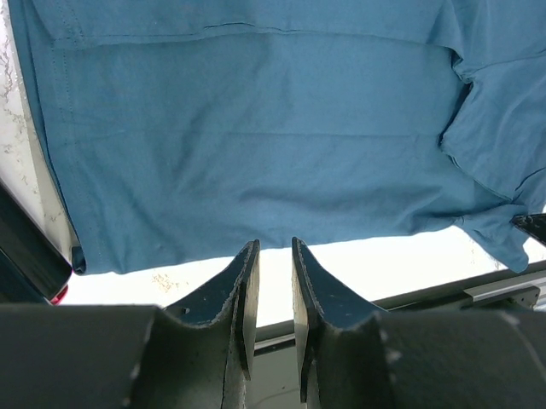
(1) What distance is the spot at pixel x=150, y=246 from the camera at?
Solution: 29.6 cm
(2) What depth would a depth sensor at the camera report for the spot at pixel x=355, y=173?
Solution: 36.2 cm
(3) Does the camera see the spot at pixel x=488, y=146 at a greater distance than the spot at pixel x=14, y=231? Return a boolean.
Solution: true
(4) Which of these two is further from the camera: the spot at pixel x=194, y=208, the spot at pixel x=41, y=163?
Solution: the spot at pixel x=194, y=208
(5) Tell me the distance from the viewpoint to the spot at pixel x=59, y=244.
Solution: 27.0 cm
